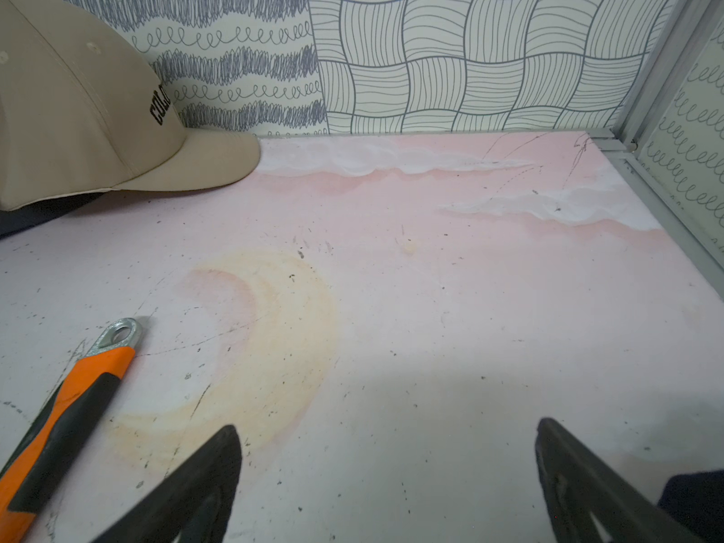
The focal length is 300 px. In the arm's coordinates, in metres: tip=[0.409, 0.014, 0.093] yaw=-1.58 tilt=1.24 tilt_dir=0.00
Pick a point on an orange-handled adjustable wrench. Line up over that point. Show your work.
Orange-handled adjustable wrench: at (62, 414)
Spot straight below the gripper: (388, 493)
Offset right in the picture: about -0.174 m
Offset up in the picture: about 0.028 m
Picture right, in the arm's axes = (cos(yaw), sin(yaw)) = (cos(-1.58), sin(-1.58)) = (-0.009, -1.000)
Picture up, in the arm's axes = (-sin(yaw), cos(yaw)) = (1.000, -0.009)
Move = offset right * picture right + offset up * picture up = -0.174 * (-0.009, -1.000) + 0.028 * (1.000, -0.009) = (0.030, 0.174) m
New position = tip + move = (0.409, 0.014) + (0.030, 0.174) = (0.439, 0.188) m
Distance to move = sqrt(0.030^2 + 0.174^2) = 0.177 m
Lined up already (within 0.02 m)? 0.177 >= 0.02, so no
